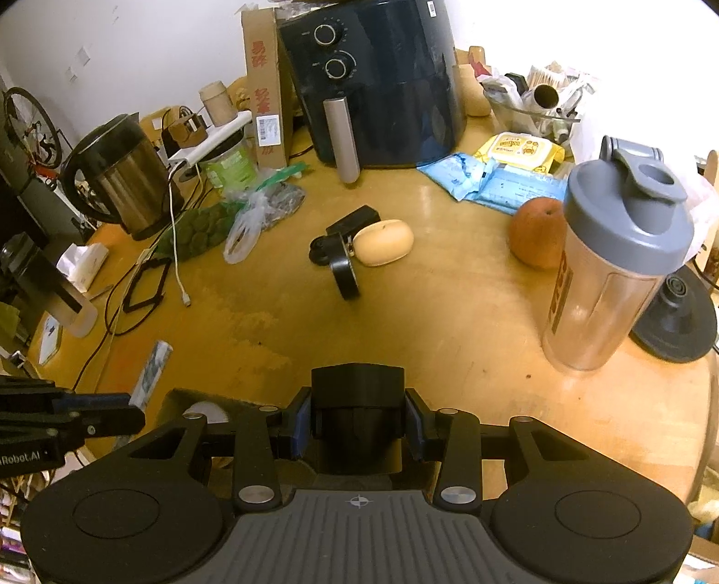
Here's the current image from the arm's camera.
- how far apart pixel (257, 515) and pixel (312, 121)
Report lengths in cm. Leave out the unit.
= 58.3
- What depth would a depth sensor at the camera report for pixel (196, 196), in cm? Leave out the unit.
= 69.3
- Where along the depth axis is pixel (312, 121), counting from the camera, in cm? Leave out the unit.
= 52.7
